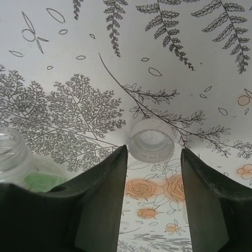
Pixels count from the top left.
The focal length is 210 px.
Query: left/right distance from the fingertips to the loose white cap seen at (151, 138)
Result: 0.002 m to the left.
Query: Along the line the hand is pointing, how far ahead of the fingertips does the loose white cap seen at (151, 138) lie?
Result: 0.007 m.
